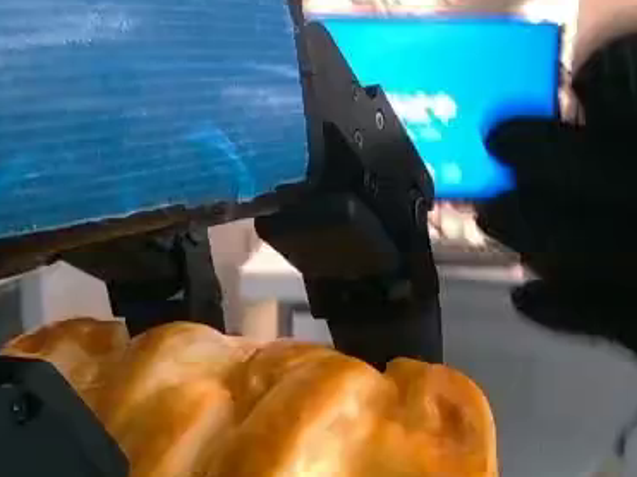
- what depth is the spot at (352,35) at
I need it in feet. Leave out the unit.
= 3.8
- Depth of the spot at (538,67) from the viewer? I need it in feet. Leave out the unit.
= 4.1
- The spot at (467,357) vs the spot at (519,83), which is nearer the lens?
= spot at (467,357)
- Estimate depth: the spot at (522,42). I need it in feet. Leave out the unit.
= 4.0
